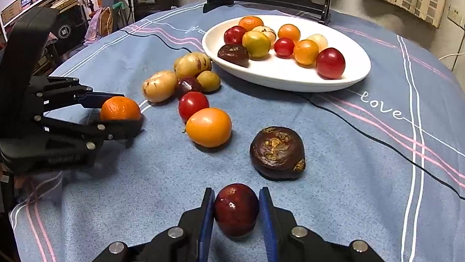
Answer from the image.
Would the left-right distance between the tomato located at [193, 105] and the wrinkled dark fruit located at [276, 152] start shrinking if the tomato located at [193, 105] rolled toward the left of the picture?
No.
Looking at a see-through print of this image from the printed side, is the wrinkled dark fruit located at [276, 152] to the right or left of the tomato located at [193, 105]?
Right.
